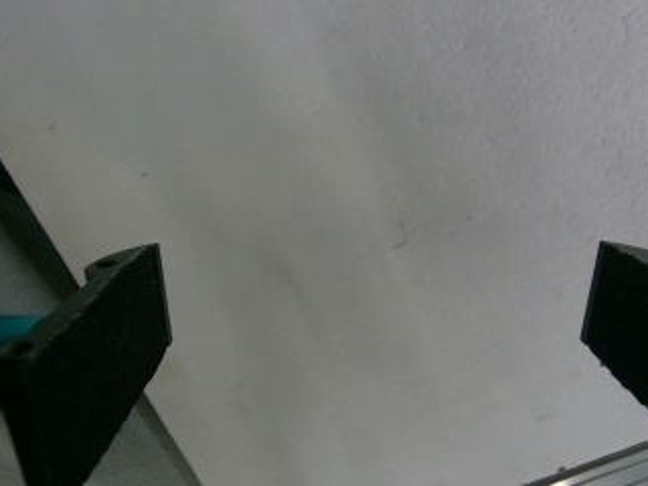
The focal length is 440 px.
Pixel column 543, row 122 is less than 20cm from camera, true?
Yes
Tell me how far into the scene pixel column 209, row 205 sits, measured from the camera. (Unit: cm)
13.4cm
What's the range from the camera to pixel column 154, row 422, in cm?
15.2cm
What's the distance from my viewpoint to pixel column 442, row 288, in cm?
14.2cm
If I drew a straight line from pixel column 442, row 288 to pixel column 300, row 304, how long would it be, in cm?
4.6cm
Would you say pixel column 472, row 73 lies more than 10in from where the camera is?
No
